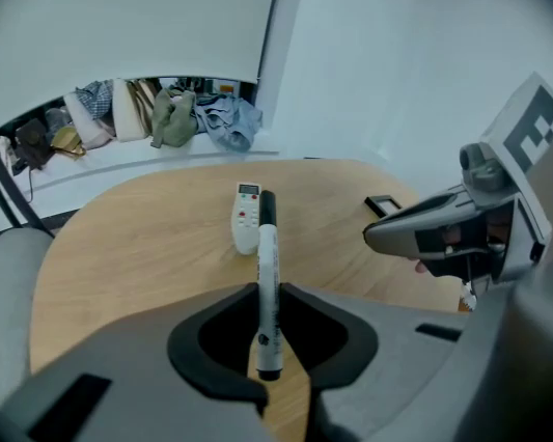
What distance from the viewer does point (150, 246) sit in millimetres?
154

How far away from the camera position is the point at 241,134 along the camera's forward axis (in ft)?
2.024

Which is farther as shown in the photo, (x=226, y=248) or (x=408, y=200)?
(x=408, y=200)

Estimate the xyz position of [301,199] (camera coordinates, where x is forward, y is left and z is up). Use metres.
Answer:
(0.282, -0.046, 0.039)

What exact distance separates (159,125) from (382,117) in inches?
58.34

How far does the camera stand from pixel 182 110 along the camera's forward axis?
0.430 meters

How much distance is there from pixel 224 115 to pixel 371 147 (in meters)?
1.251

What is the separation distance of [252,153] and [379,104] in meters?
1.039

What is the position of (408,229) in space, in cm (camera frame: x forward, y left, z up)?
(10.5, -10.4, -0.9)

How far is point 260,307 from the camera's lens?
103 mm

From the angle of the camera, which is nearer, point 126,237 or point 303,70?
point 126,237

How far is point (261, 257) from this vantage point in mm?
118

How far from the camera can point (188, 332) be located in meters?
0.050

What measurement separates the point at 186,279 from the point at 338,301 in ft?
0.471

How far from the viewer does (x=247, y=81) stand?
0.640 meters

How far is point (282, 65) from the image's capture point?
20.35 inches

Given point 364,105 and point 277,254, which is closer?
point 277,254
